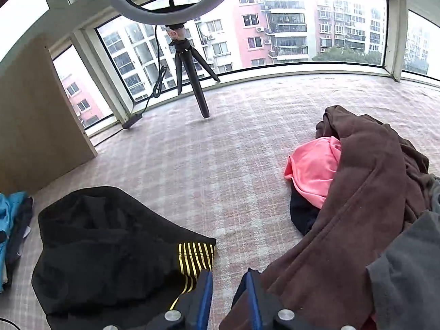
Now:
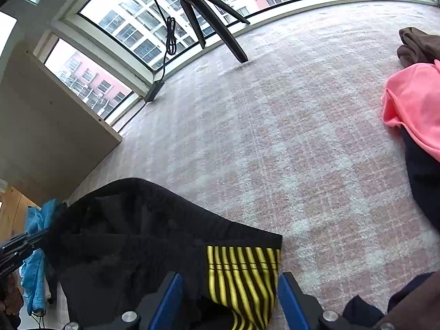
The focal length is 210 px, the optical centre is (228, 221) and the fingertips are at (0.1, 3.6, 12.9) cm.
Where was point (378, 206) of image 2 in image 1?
[268, 223]
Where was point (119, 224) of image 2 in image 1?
[100, 220]
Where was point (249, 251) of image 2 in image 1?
[200, 246]
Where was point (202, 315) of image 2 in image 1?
[162, 284]
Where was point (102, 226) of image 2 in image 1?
[83, 219]
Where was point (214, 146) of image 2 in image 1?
[173, 178]
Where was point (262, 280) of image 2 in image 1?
[205, 262]
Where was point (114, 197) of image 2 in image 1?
[99, 199]
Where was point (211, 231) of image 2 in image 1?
[170, 233]
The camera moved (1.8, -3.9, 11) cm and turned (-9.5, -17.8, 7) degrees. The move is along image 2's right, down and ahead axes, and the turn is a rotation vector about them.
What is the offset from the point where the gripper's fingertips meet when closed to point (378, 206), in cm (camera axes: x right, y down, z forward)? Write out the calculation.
Same point in image 1: (268, 223)
Lens distortion: too large to triangulate
Estimated depth ≈ 12.3 cm
Right of the camera ≈ 10.8 cm
Down from the camera ≈ -1.1 cm
Offset = (right, down, depth) - fingertips = (10.8, -1.1, 12.3) - (0.1, 3.6, 12.9) = (10.7, -4.7, -0.6) cm
If I closed now, would that point be between the fingertips? no
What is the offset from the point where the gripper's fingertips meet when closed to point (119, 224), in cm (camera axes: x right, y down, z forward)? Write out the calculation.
Same point in image 1: (100, 220)
Lens distortion: too large to triangulate
Estimated depth ≈ 23.8 cm
Right of the camera ≈ -13.6 cm
Down from the camera ≈ 0.3 cm
Offset = (right, down, depth) - fingertips = (-13.6, 0.3, 23.8) - (0.1, 3.6, 12.9) = (-13.7, -3.3, 10.9) cm
If I closed now, would that point be between the fingertips? no
